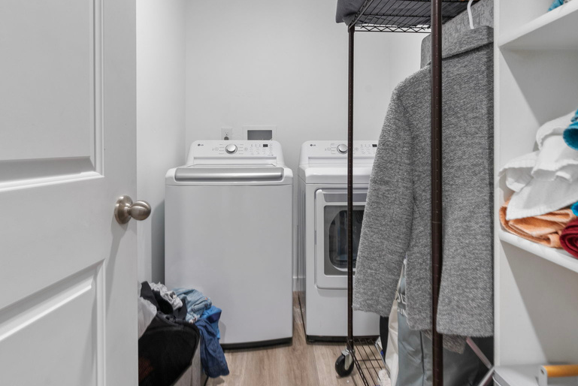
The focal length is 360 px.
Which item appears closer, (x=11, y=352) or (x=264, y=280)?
(x=11, y=352)

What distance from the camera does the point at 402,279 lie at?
1.14m

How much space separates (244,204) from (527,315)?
1295mm

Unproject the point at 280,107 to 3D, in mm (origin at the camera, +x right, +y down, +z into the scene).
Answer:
(-62, -655, 2653)

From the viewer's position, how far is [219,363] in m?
1.57

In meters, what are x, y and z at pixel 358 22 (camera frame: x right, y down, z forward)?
(0.30, -0.73, 1.47)

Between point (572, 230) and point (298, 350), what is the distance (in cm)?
159

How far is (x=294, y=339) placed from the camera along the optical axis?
6.52ft

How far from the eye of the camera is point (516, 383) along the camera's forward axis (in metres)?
0.68

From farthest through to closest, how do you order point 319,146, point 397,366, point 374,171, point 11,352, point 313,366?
point 319,146, point 313,366, point 397,366, point 374,171, point 11,352

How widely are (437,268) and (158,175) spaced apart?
1.63 metres

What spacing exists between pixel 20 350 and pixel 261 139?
2247 mm

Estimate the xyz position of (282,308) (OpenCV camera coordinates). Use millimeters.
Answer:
(-33, 582, 1866)

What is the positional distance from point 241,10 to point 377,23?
1.40 metres

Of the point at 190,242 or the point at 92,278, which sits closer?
the point at 92,278

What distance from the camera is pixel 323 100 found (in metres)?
2.67

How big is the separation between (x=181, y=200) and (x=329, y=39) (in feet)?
5.49

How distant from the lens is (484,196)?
0.77 meters

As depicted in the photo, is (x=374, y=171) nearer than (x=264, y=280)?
Yes

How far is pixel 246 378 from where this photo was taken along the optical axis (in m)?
1.67

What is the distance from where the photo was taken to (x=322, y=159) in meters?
2.39

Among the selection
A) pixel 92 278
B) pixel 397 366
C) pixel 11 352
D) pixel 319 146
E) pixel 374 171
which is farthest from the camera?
pixel 319 146

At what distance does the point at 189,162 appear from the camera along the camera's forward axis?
224cm
